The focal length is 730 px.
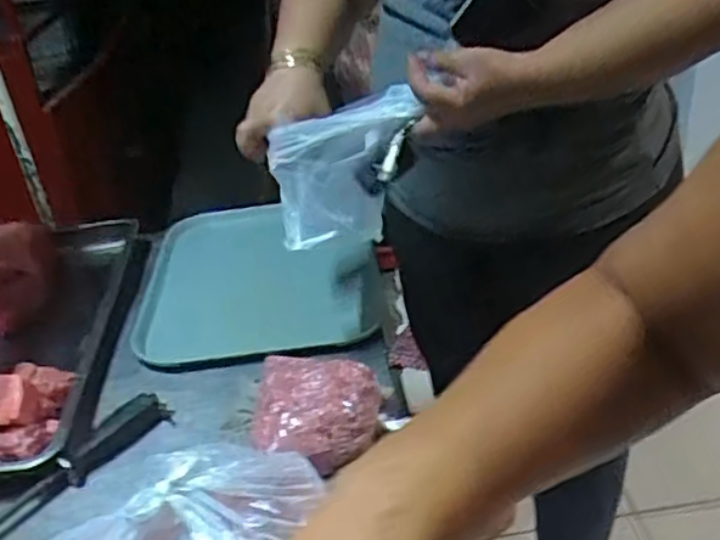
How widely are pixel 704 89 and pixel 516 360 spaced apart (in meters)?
0.647

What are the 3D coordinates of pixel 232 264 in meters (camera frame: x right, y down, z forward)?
(-0.245, -0.011, 1.407)

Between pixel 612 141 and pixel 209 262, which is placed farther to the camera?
pixel 209 262

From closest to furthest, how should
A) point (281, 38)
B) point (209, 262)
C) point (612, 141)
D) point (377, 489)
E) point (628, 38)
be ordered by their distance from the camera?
point (377, 489)
point (628, 38)
point (612, 141)
point (281, 38)
point (209, 262)

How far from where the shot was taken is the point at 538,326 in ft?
1.243

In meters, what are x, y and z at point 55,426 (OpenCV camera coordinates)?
(-0.364, 0.187, 0.873)

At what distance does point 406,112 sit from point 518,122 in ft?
0.396

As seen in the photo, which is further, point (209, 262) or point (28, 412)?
point (209, 262)

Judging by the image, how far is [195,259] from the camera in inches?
53.44

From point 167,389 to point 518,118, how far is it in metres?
0.524

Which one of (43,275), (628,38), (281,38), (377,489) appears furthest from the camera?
(43,275)

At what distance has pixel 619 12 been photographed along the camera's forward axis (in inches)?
29.30

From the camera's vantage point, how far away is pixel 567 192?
851mm

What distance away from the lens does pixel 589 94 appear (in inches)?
30.54

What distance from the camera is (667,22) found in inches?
29.34

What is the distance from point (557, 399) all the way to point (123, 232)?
108.8cm

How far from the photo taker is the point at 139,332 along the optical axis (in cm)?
139.0

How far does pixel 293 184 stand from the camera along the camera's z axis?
2.770 ft

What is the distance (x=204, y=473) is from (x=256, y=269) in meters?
0.949

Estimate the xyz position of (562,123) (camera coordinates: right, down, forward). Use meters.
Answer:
(0.222, -0.161, 0.801)

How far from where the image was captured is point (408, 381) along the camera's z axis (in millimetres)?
1924

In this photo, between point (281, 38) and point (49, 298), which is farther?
point (49, 298)

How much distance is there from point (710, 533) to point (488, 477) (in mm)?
1442
